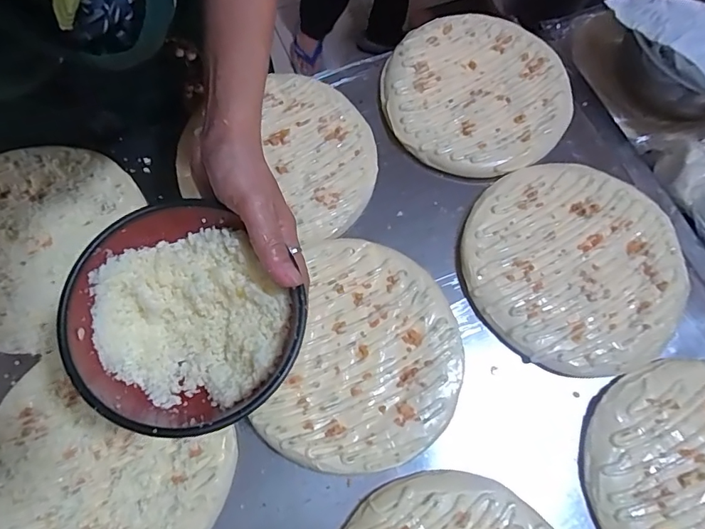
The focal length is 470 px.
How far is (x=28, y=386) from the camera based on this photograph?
0.39 m

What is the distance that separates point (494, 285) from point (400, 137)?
0.602ft

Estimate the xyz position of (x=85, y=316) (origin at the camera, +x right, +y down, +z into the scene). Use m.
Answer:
(-0.169, 0.033, 0.287)

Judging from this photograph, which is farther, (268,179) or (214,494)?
(214,494)

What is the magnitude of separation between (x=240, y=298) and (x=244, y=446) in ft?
0.53

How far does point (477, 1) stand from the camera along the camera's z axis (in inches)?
36.89

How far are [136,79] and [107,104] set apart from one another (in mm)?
41

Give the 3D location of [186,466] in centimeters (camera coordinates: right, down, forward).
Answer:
(-13.5, 16.2, 37.9)

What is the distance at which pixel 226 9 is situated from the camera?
32.6cm

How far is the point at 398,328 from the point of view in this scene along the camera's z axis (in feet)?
1.44

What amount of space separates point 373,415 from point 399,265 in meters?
0.14

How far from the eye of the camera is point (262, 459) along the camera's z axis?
41.0 centimetres

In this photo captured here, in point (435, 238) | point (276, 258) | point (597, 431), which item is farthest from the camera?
point (435, 238)

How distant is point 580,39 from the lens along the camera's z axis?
0.66 m

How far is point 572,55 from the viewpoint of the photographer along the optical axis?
64.7 cm

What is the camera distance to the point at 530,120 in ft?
1.68

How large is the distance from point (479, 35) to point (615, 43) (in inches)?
9.49

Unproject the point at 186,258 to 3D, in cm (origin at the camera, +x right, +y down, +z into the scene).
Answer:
(-11.7, -0.4, 32.1)

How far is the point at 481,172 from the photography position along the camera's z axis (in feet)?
1.65

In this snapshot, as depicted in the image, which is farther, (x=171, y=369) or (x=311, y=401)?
(x=311, y=401)

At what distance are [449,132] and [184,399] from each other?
14.49 inches

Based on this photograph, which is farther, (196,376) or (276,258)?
(196,376)

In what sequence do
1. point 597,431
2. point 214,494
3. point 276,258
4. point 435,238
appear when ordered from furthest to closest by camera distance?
point 435,238 > point 597,431 > point 214,494 > point 276,258
